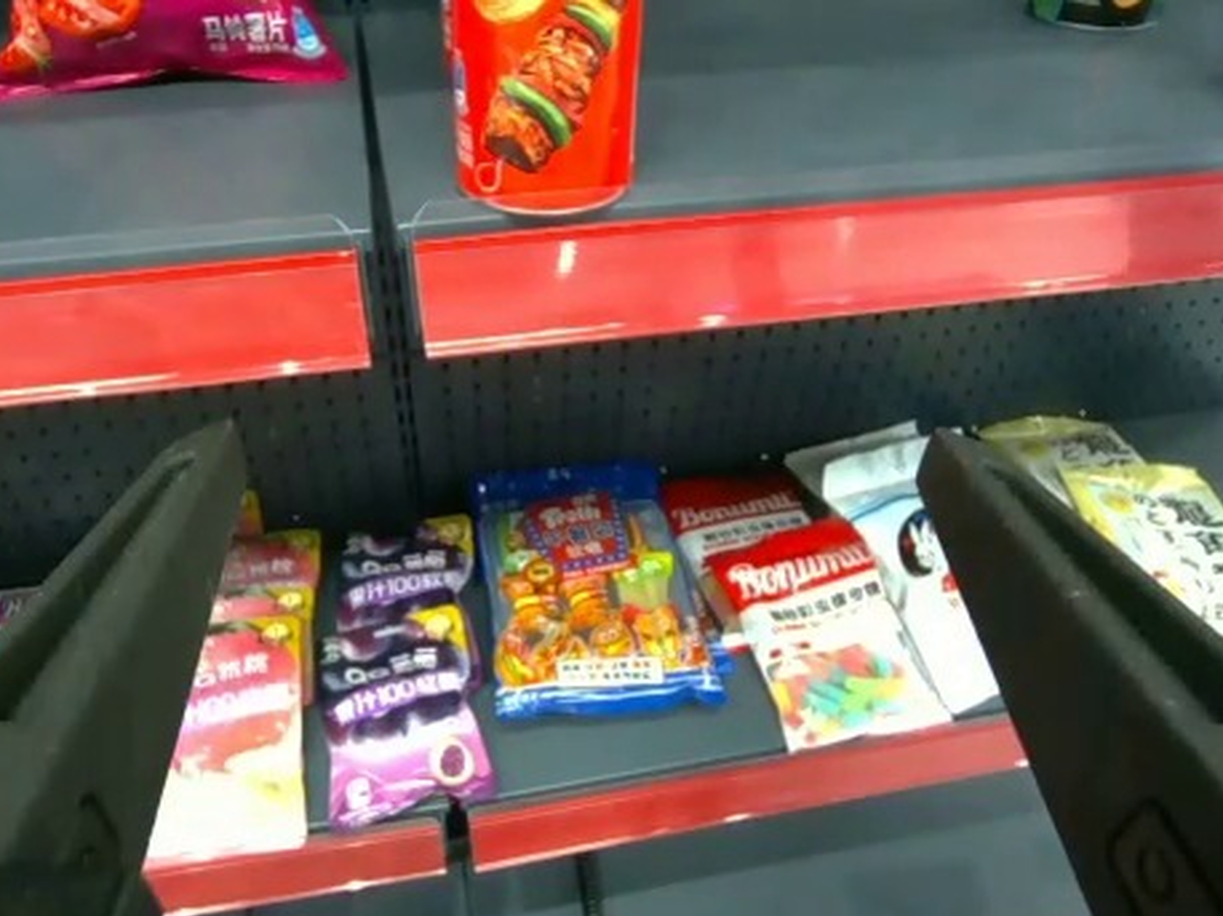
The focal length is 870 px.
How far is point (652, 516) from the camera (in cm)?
72.5
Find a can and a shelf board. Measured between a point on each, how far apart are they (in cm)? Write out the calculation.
Can: pixel (543, 52), depth: about 26.5 cm
Shelf board: pixel (81, 244), depth: about 28.0 cm
Gap across the image: about 16.0 cm
Depth gap = 28.0 - 26.5 = 1.5 cm
Total distance = sqrt(gap across the image^2 + depth gap^2) = sqrt(16.0^2 + 1.5^2) = 16.1 cm
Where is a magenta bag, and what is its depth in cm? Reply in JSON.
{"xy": [86, 44], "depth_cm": 39.2}
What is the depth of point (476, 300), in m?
0.294
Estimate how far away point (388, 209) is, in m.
0.312
